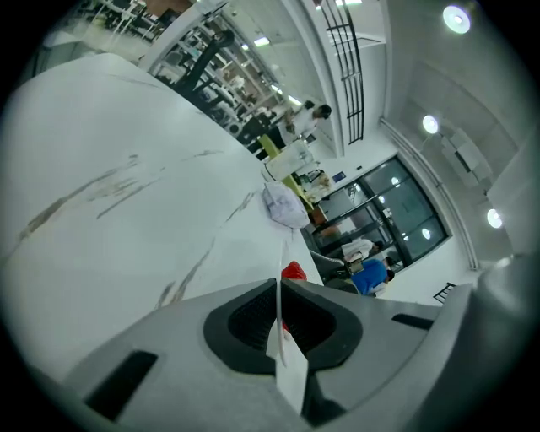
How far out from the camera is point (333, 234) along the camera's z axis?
4.165 m

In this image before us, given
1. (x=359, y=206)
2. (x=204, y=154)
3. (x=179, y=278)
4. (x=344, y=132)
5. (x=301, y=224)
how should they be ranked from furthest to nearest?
(x=359, y=206) > (x=344, y=132) > (x=301, y=224) > (x=204, y=154) > (x=179, y=278)

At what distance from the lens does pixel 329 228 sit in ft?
13.999

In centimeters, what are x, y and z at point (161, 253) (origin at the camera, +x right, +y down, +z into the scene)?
(-10.0, 3.4, 8.9)

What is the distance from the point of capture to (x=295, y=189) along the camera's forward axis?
1.342 m

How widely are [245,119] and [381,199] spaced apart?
15.997 feet

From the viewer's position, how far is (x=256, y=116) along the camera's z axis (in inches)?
101.42

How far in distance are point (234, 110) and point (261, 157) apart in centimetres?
132.5

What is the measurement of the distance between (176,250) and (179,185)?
0.084m

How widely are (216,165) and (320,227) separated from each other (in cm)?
459.4

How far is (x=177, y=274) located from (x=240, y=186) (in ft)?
0.693

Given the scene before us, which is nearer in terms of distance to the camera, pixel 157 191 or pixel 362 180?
pixel 157 191

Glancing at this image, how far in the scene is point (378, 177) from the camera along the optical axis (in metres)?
3.805

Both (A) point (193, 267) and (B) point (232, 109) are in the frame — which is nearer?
(A) point (193, 267)

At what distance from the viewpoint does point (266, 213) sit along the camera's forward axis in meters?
0.315

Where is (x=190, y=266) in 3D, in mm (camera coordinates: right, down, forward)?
(-82, 50, 108)

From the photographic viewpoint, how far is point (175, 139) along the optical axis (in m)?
0.159

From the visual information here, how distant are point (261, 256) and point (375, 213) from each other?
16.266 feet

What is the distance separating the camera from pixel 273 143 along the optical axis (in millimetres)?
1974

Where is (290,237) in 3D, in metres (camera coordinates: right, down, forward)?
(0.050, 0.066, 0.377)

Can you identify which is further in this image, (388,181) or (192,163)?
(388,181)

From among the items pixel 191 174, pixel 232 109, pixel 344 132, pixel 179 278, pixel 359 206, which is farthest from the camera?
pixel 359 206

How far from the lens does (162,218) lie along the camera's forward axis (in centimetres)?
10.3
